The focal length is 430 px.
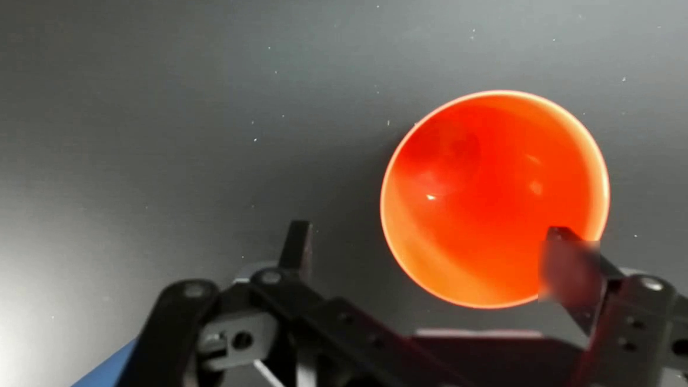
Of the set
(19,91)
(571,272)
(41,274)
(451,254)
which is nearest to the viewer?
(571,272)

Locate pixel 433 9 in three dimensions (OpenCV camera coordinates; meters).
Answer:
(0.062, -0.127, 0.297)

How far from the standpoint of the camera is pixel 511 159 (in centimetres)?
25.9

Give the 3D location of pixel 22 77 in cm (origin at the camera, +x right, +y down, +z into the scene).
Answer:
(-24.8, -8.9, 33.4)

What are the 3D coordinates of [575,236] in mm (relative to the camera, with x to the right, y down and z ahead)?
(78, 14, 145)

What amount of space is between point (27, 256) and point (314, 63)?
0.293 m

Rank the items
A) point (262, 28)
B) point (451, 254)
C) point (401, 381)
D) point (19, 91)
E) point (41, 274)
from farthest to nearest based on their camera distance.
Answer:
point (41, 274) → point (19, 91) → point (262, 28) → point (451, 254) → point (401, 381)

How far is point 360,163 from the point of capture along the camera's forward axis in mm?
325

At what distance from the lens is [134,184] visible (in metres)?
0.345

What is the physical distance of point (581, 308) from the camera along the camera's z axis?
0.443 ft

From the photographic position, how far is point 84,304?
1.228 ft

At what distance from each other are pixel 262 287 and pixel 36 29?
333 millimetres

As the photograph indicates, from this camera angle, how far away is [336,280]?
34.8 cm

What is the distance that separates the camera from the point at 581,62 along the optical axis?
0.296 metres

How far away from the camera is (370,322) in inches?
3.60

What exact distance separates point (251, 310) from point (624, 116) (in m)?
0.303

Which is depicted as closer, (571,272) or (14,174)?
(571,272)

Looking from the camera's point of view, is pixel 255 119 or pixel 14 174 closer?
pixel 255 119

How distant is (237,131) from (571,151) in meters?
0.233

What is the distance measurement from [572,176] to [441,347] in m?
0.127

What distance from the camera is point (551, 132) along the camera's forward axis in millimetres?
184

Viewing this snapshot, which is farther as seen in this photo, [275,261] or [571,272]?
[275,261]

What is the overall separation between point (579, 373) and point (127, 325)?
38.6 cm
